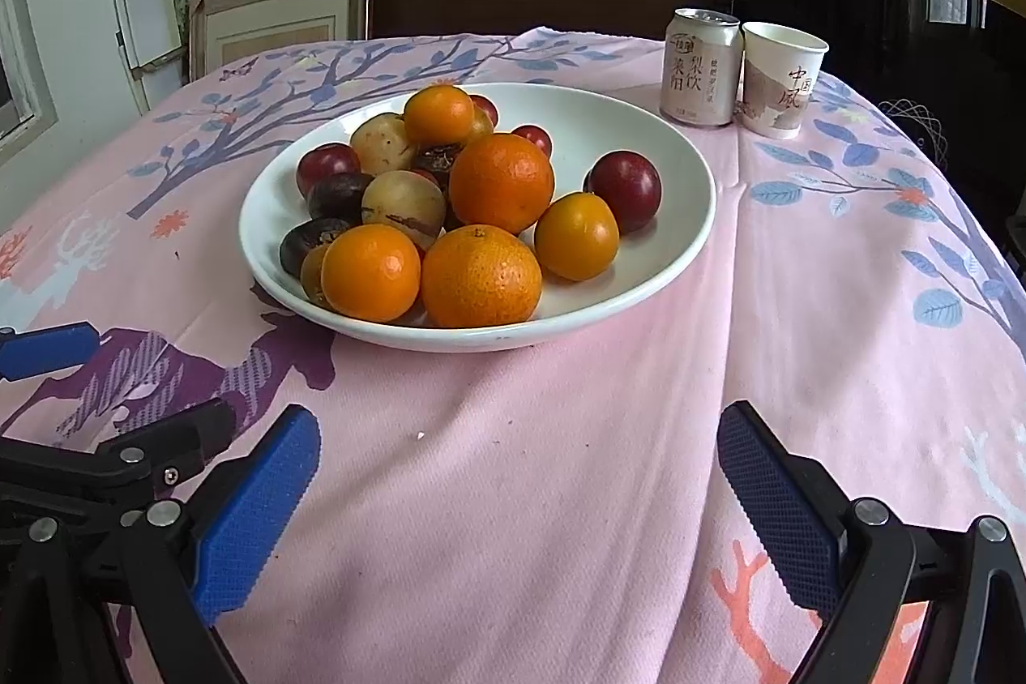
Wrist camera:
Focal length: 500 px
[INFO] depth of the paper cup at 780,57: 0.312 meters.
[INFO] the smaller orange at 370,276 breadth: 0.036 meters.
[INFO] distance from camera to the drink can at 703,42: 0.333 meters.
